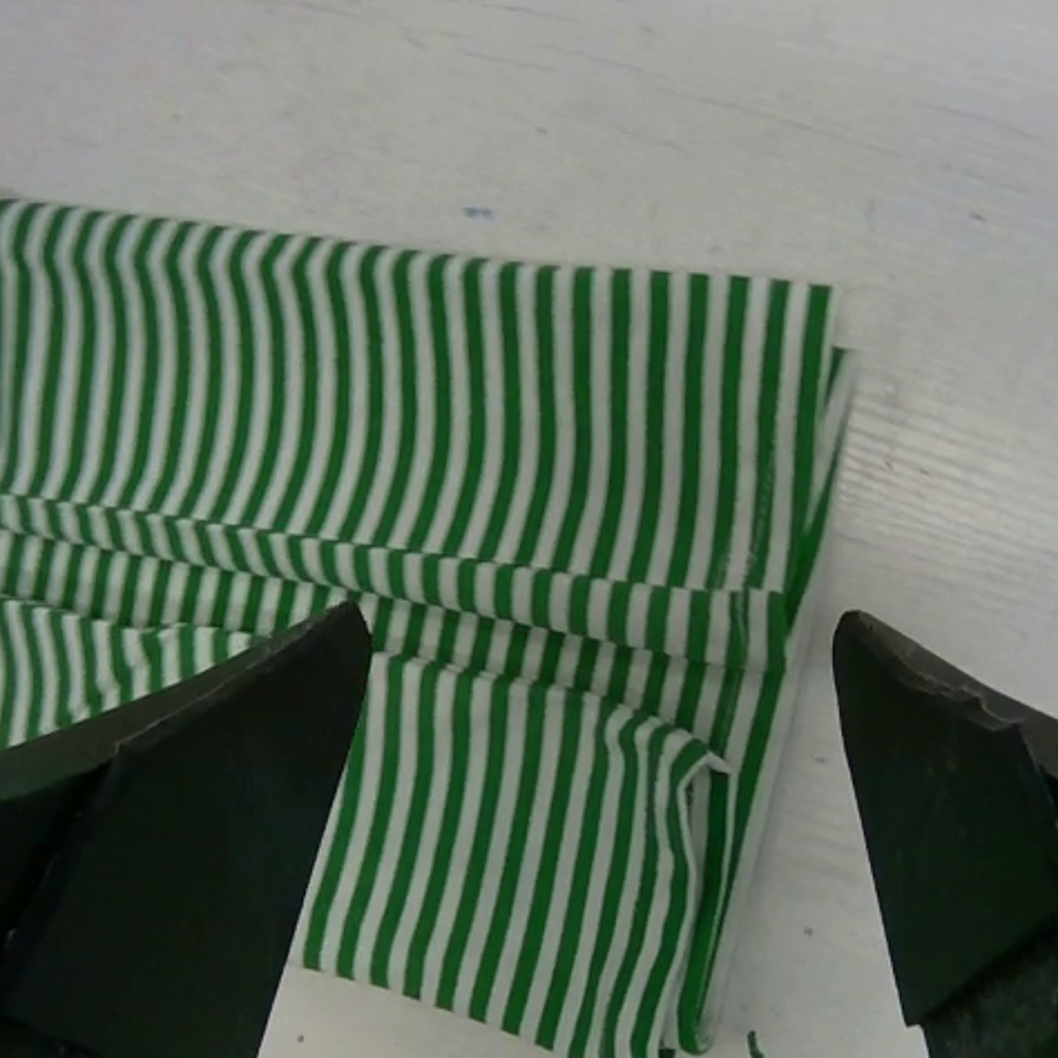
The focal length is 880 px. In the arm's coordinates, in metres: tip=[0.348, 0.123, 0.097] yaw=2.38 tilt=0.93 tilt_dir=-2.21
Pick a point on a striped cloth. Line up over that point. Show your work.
Striped cloth: pixel (199, 434)
Going straight down, the gripper lands at: (660, 608)
Gap right in the picture ≈ -0.134 m
Gap up in the picture ≈ 0.048 m
Picture right, in the arm's axes = (cos(yaw), sin(yaw)) = (cos(2.38), sin(2.38)) = (-0.724, 0.690)
Picture up, in the arm's axes = (-sin(yaw), cos(yaw)) = (-0.690, -0.724)
Move = gap right × picture right + gap up × picture up = -0.134 × (-0.724, 0.690) + 0.048 × (-0.690, -0.724) = (0.064, -0.127) m
Goal = tip + move = (0.348, 0.123) + (0.064, -0.127) = (0.412, -0.004) m
Length of the move = √(0.064² + (-0.127)²) = 0.142 m
Lined up before the move (within 0.02 m)? 0.142 ≥ 0.02, so no
